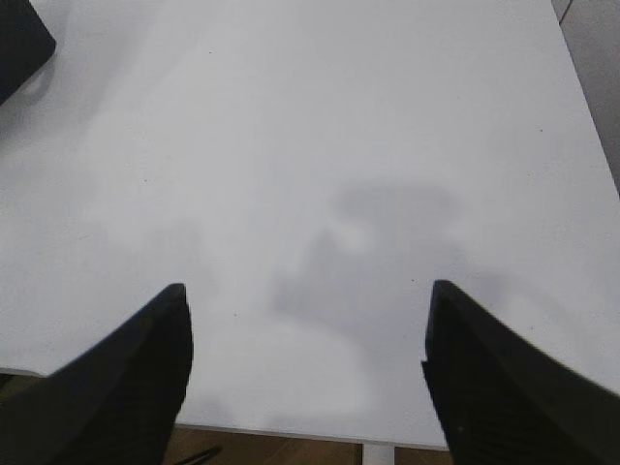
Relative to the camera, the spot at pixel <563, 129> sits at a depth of 18.2 inches.
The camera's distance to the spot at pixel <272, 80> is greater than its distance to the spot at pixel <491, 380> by 16.0 inches.
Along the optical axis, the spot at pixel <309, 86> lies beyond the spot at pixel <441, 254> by 3.9 inches.
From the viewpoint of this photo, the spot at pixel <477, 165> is 17.2 inches away.
